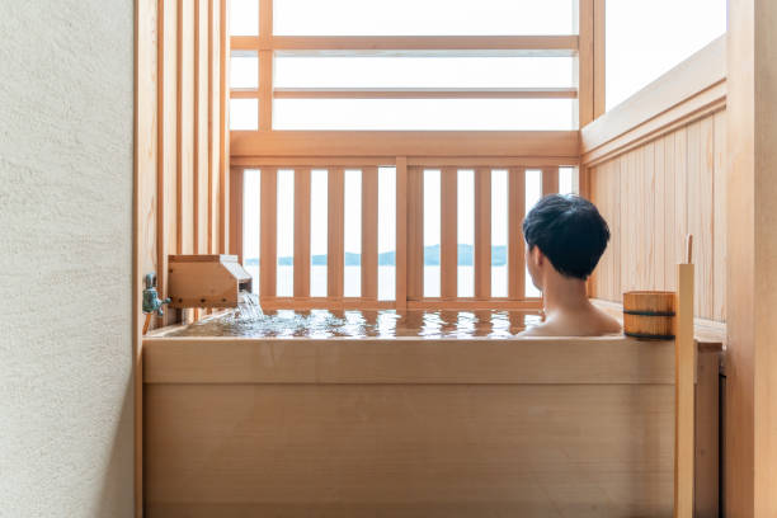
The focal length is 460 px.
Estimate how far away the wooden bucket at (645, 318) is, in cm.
140.0
